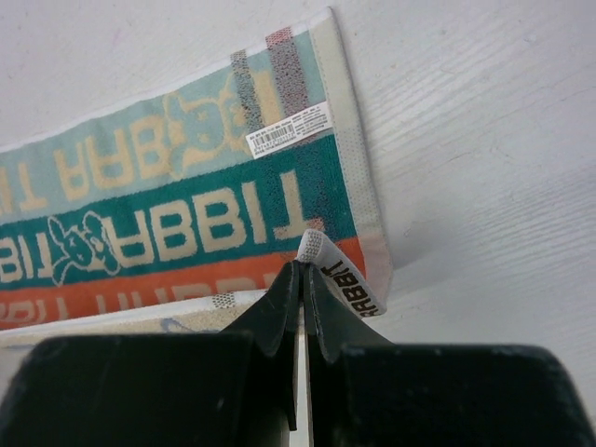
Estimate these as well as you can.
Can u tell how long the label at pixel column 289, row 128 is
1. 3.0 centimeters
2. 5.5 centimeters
2
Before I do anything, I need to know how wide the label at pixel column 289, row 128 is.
1.6 centimeters
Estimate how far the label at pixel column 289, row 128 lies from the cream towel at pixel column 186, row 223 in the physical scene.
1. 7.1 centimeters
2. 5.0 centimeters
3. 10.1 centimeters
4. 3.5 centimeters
3
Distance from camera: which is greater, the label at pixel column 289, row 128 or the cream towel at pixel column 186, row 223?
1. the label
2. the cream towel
2
